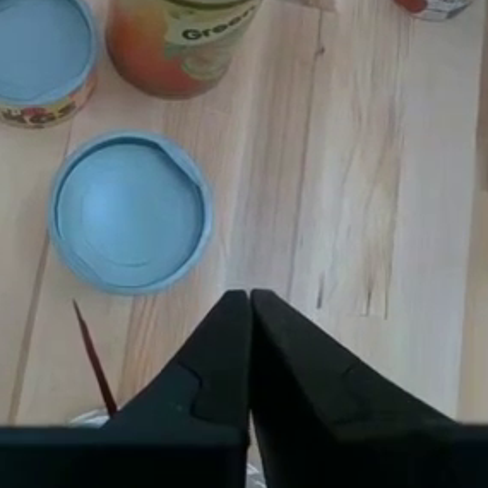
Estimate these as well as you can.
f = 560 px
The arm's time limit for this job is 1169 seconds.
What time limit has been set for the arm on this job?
The arm's time limit is 1169 seconds.
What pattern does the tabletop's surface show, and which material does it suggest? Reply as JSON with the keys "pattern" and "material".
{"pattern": "grain", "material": "wood"}
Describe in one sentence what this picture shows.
A dark gripper reaches over a light wooden table that holds a round blue lid, a can with a blue top, a labelled container and a thin dark red pointed object.
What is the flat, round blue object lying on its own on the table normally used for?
Covering an open can or container
Edge to edge, how wide is the pale-blue lid at (x=129, y=213)?
2.5in.
